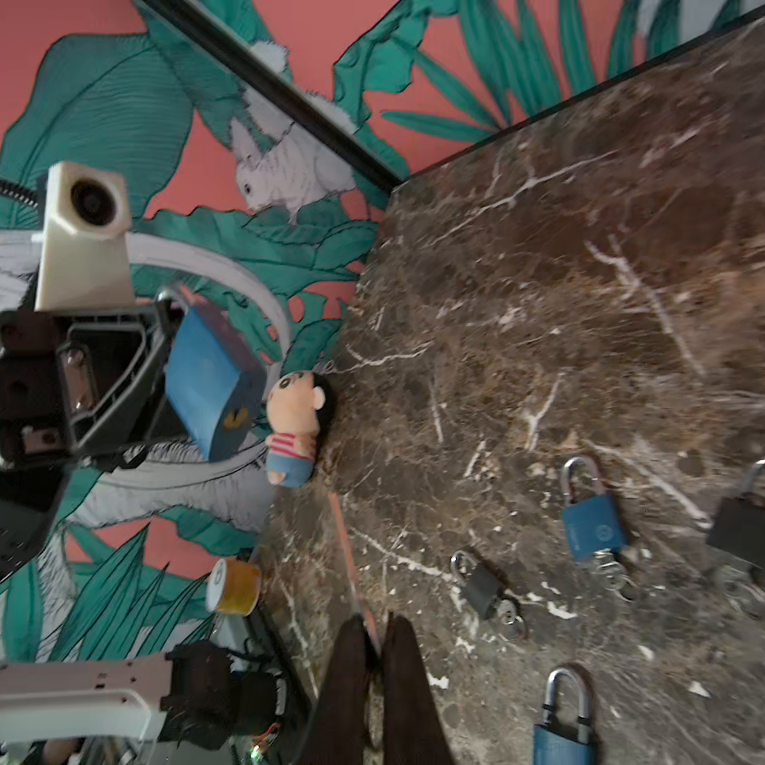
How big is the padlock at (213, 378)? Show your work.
True size ≈ 4.5 cm
Opposite edges: (181, 324), (247, 434)
Apparent size = √((247 − 181)² + (434 − 324)²) = 128 px
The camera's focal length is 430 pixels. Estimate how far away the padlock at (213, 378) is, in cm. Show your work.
Distance from the camera = focal length × true size / apparent size = 430 × 4.5 / 128 = 15.1 cm
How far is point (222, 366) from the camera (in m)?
0.147
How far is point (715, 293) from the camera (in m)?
0.296
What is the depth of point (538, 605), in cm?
32.4
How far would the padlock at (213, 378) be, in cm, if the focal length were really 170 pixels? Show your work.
Distance from the camera = focal length × true size / apparent size = 170 × 4.5 / 128 = 6.0 cm
